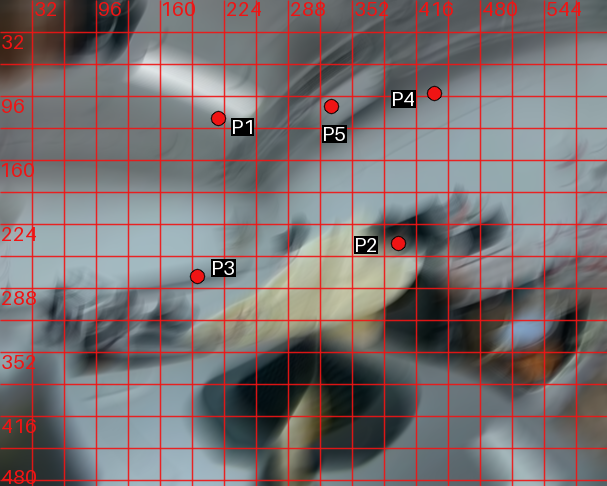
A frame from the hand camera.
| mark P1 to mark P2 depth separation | 0.97 metres |
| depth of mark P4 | 1.52 metres |
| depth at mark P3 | 2.14 metres |
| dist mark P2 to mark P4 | 2.24 metres |
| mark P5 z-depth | 1.91 metres |
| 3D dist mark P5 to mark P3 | 2.80 metres |
